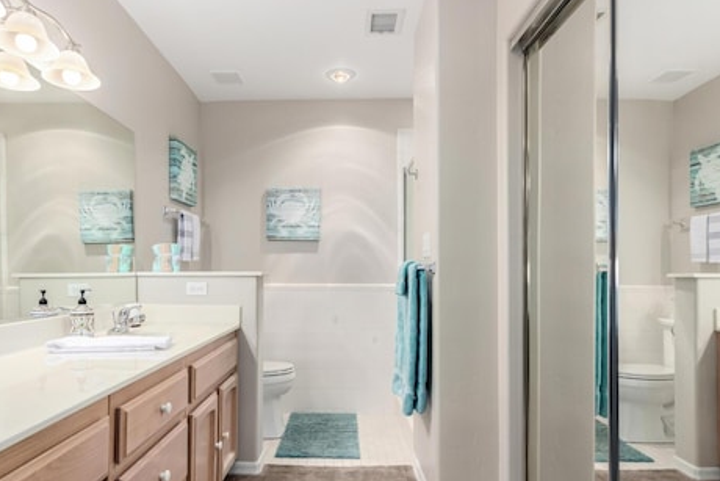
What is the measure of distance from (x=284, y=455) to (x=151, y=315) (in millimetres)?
1093

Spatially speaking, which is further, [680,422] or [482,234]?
[482,234]

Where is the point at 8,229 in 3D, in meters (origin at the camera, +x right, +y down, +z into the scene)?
(-1.20, -0.04, 1.54)

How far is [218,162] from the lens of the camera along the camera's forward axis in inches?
145

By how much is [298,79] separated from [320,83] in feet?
0.57

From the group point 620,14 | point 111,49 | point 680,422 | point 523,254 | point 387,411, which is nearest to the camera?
point 680,422

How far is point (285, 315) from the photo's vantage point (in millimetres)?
3511

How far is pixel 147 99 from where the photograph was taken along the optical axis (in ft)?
8.85

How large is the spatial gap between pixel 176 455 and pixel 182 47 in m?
2.35

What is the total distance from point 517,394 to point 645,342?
77cm

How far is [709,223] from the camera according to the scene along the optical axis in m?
0.97

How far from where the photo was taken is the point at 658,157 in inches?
45.2

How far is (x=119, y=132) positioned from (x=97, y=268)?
0.71m

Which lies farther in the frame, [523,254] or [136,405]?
[523,254]

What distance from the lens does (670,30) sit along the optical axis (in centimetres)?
107

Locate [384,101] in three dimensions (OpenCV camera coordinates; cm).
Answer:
(18, -107, 372)

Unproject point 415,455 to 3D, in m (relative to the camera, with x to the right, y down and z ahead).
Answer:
(0.30, 1.18, 2.53)

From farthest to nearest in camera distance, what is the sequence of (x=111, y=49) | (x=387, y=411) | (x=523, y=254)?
(x=387, y=411)
(x=111, y=49)
(x=523, y=254)

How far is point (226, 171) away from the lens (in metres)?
3.67

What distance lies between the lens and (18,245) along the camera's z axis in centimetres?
158

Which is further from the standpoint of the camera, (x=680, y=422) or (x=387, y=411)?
(x=387, y=411)

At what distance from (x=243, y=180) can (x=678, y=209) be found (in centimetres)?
308

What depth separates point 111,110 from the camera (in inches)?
89.4
